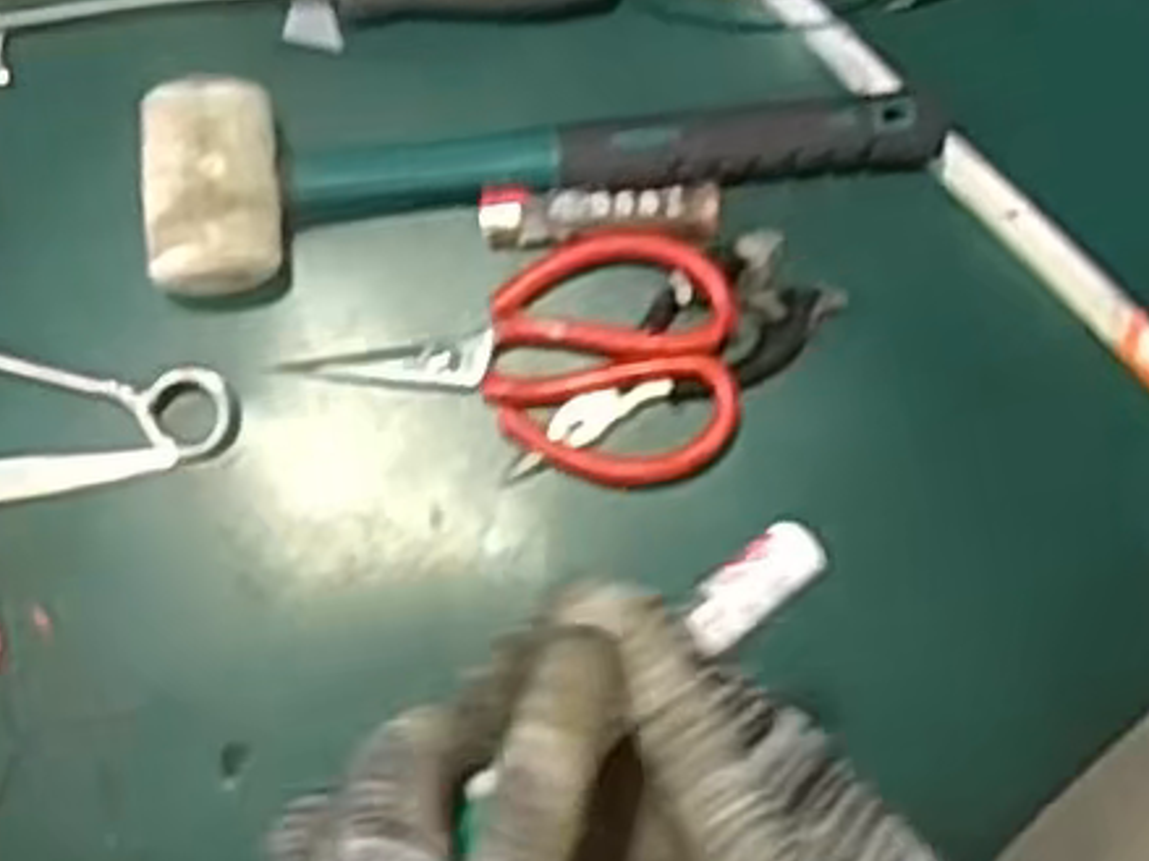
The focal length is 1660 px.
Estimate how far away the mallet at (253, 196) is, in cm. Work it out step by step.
Endpoints: (140, 155), (935, 155)
Physical size ≈ 29.0 cm
Size in pixels = 935 - 140 = 795 px
Depth = focal length · physical size / size in pixels = 1660 · 29.0 / 795 = 60.6 cm
